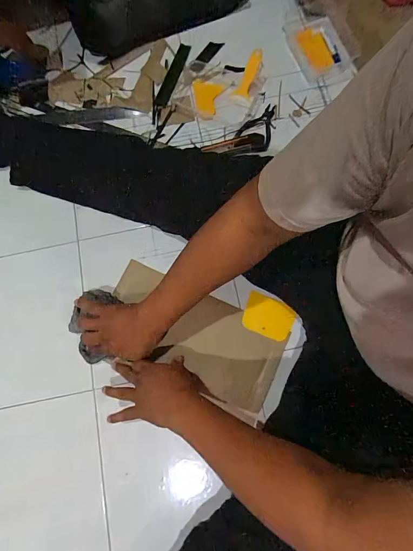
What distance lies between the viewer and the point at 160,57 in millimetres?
732

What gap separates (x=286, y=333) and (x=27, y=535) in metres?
0.570

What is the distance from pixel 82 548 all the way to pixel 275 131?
0.858 metres

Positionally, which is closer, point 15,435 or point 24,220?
point 15,435

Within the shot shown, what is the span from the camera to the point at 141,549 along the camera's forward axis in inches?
20.10

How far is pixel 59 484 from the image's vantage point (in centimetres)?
57.8

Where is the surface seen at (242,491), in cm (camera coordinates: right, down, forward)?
(4.0, 23.7, 34.6)

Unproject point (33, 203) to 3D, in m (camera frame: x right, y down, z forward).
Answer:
(-0.364, -0.151, 0.664)

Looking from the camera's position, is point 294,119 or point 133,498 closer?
point 133,498

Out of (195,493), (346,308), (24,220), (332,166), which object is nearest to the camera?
(332,166)

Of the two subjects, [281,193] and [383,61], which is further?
[281,193]

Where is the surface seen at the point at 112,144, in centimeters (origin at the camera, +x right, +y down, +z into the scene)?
(-18.7, -25.9, 62.3)

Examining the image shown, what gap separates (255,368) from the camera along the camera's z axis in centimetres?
58.1

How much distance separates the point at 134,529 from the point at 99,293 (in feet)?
1.310

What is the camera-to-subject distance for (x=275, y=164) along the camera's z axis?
13.35 inches

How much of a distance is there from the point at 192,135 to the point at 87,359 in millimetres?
513

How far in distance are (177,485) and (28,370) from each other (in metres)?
0.384

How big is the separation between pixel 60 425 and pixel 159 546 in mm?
274

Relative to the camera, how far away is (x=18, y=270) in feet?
2.170

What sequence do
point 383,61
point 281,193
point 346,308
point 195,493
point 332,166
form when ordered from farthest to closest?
point 195,493 > point 346,308 > point 281,193 > point 332,166 > point 383,61

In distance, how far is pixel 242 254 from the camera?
1.373ft

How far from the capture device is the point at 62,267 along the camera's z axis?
0.667 metres

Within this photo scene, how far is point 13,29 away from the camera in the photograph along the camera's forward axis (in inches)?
27.44
